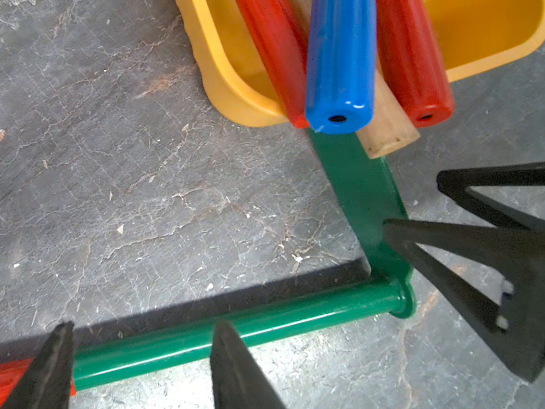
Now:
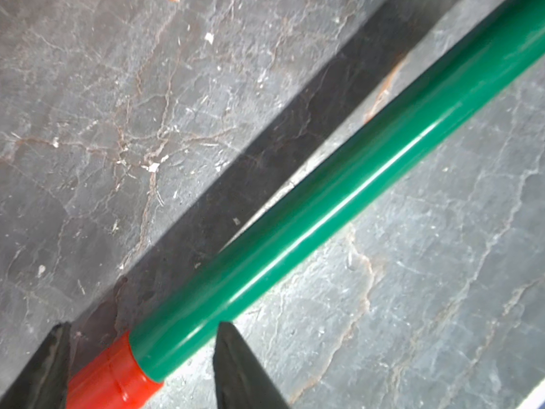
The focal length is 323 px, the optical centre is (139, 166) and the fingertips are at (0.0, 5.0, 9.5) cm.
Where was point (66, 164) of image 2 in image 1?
[249, 230]
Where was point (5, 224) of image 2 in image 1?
[200, 247]
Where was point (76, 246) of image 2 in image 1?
[237, 283]
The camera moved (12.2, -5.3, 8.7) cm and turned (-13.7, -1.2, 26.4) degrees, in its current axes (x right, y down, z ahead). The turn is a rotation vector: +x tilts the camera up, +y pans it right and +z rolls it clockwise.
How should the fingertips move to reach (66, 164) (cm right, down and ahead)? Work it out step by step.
Same point in image 1: (249, 230)
Lens distortion: small
With the camera's turn undone = (249, 230) rotated by (13.7, 1.2, -26.4) degrees = (256, 97)
Disparity in x = 256 − 66 = 190 px
Pixels from centre = 256 − 139 = 117 px
Depth = (focal length × move right − pixels from centre × move ahead) / disparity = (323 × 12.2 − 117 × 8.7) / 190 = (3940.6 − 1017.9) / 190 = 2922.7 / 190 = 15.4 cm
Right of the camera = (x − centre x) × depth / focal length = (66 − 139) × 15.4 / 323 = -3.5 cm
Down from the camera = (y − centre y) × depth / focal length = (164 − 166) × 15.4 / 323 = -0.1 cm
Offset = (right, down, depth) − fingertips = (-3.5, -0.1, 15.4) − (0.0, 5.0, 9.5) = (-3.5, -5.1, 5.9) cm
Between the fingers? no
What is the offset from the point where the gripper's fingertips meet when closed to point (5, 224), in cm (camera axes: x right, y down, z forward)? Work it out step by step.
Same point in image 1: (200, 247)
Lens distortion: small
With the camera's turn undone = (200, 247) rotated by (13.7, 1.2, -26.4) degrees = (217, 135)
Disparity in x = 217 − 5 = 212 px
Pixels from centre = 217 − 139 = 78 px
Depth = (focal length × move right − pixels from centre × move ahead) / disparity = (323 × 12.2 − 78 × 8.7) / 212 = (3940.6 − 678.6) / 212 = 3262 / 212 = 15.4 cm
Right of the camera ≈ -6.4 cm
Down from the camera ≈ 2.6 cm
Offset = (right, down, depth) − fingertips = (-6.4, 2.6, 15.4) − (0.0, 5.0, 9.5) = (-6.4, -2.4, 5.9) cm
Between the fingers? no
